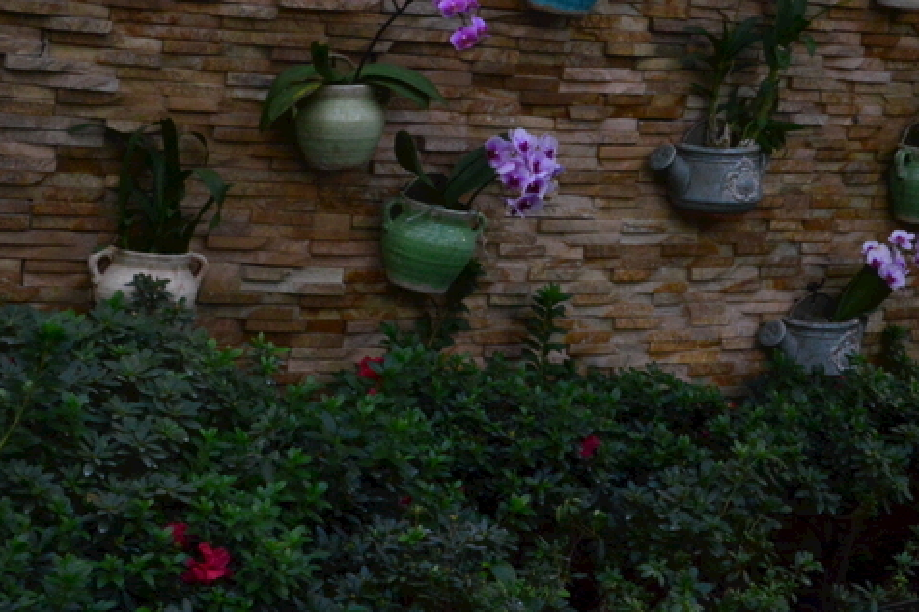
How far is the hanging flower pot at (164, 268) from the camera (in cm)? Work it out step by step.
Endpoints: (88, 268), (203, 277)
Real span ~ 32.5 cm
Span in the image = sqrt((203 - 88)**2 + (277 - 268)**2) = 115 px
Focal length ~ 1790 px
Distance = focal length * real span / span in the image = 1790 * 32.5 / 115 = 505.9 cm
